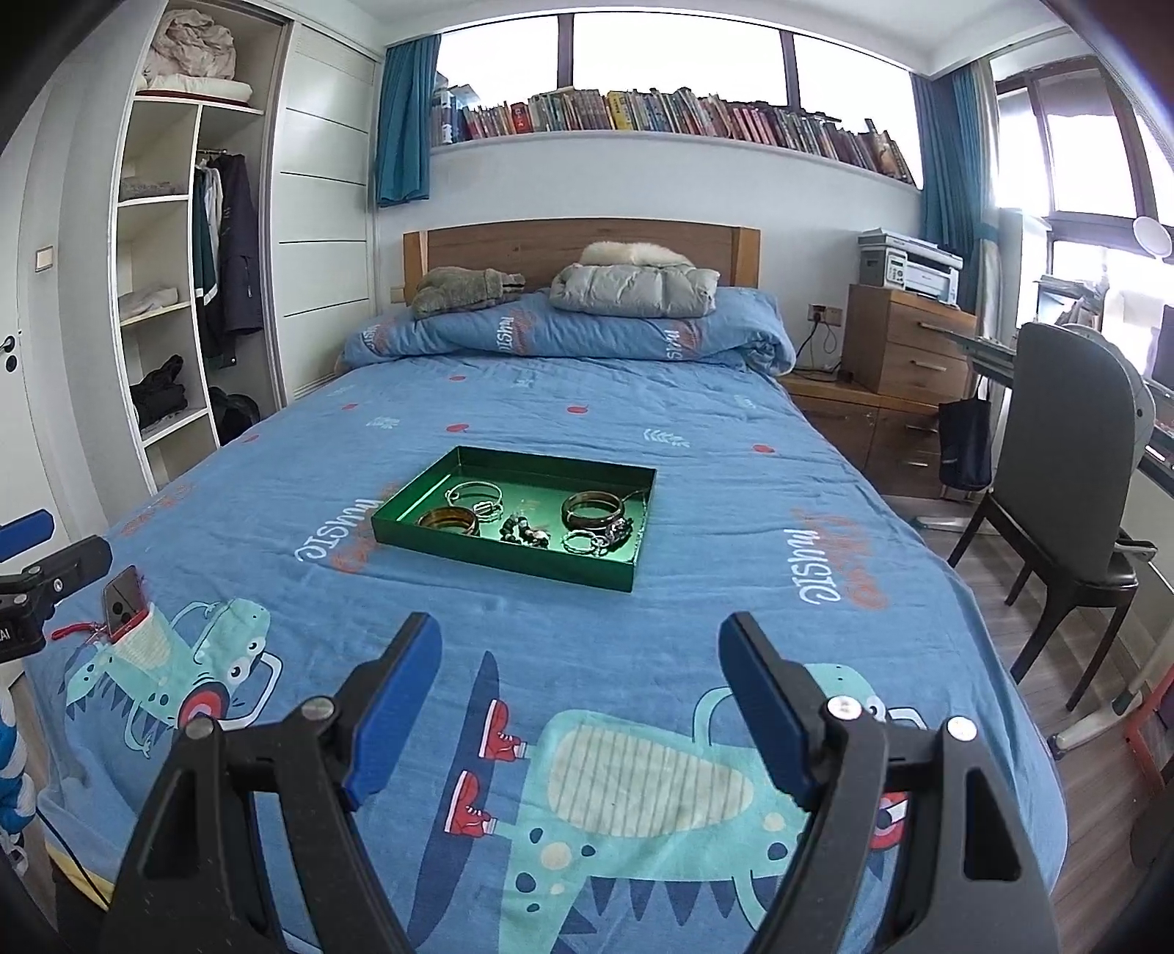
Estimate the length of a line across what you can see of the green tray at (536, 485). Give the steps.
Real size ≈ 30.7 cm
Edges: (402, 488), (643, 531)
Size in pixels = √((643 − 402)² + (531 − 488)²) = 245 px
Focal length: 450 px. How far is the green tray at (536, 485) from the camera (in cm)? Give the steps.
Depth = focal length × real size / size in pixels = 450 × 30.7 / 245 = 56.4 cm
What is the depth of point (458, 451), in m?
0.663
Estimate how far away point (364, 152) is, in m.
1.510
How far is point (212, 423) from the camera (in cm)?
115.0
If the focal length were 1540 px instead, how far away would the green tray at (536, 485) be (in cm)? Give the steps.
Depth = focal length × real size / size in pixels = 1540 × 30.7 / 245 = 193.0 cm
